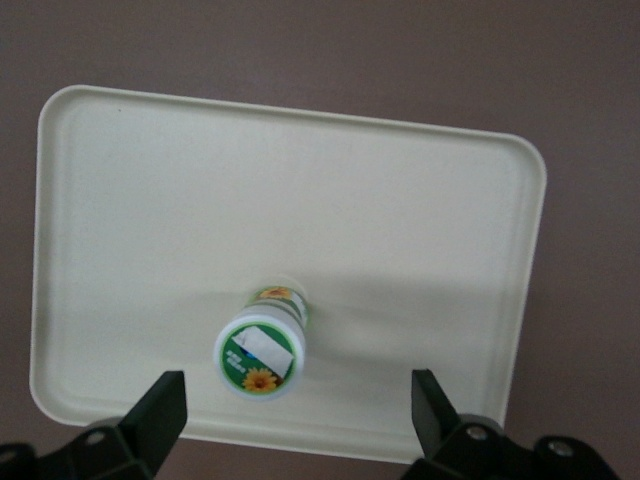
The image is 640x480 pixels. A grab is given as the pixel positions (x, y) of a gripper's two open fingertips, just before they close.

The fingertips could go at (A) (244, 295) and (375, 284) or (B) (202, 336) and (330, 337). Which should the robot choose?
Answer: B

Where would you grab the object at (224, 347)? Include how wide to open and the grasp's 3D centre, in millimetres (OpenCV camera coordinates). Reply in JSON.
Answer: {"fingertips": [[212, 317], [319, 362]], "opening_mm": 73, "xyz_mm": [-36, 63, 242]}

